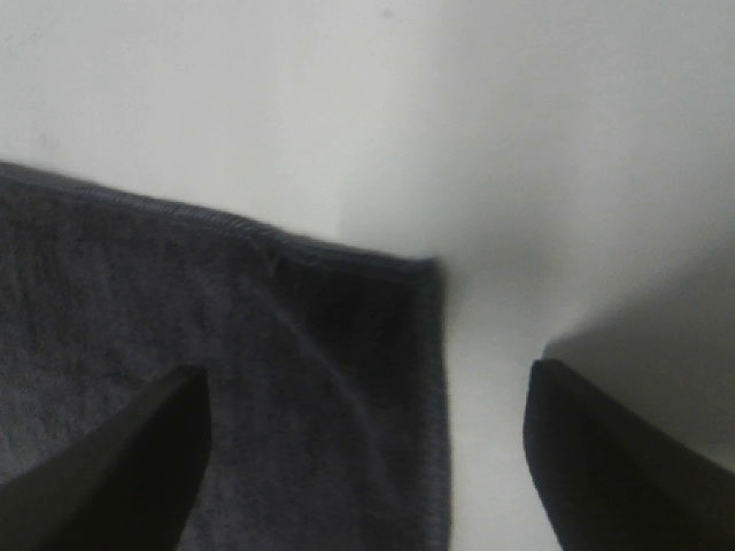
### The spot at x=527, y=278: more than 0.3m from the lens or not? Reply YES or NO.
NO

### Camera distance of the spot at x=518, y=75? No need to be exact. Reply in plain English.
Close to 0.11m.

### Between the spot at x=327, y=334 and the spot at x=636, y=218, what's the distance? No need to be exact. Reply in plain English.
0.08m or so.

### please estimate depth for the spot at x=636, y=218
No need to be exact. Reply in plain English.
The camera is 0.11m from the spot at x=636, y=218.

